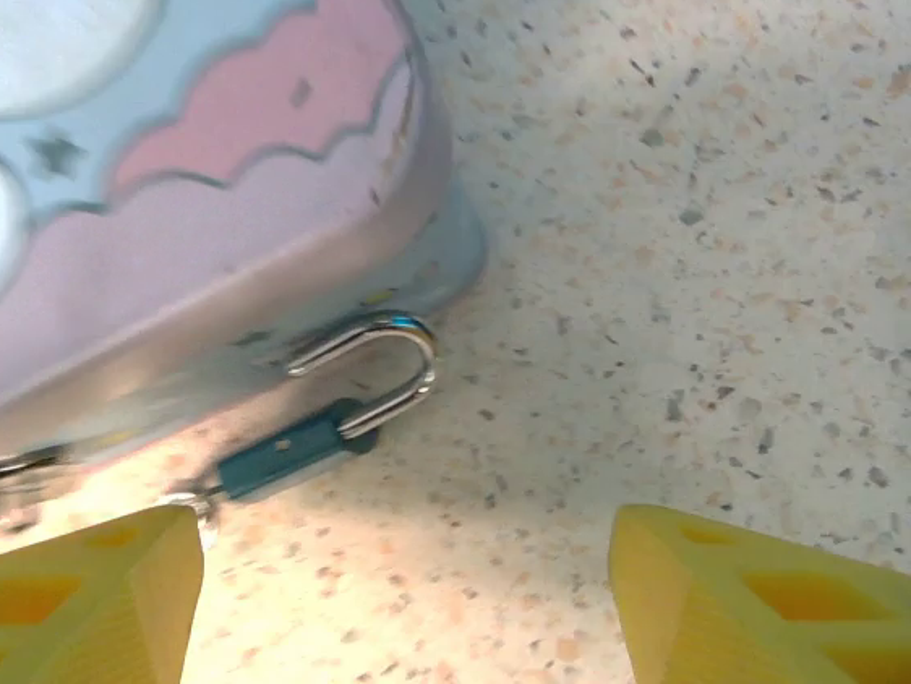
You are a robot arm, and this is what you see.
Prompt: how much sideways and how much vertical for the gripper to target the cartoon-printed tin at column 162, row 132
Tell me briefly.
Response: You'd go 25 mm left and 59 mm up.

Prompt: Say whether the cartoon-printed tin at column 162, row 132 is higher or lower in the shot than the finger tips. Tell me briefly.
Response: The cartoon-printed tin at column 162, row 132 is higher in the shot.

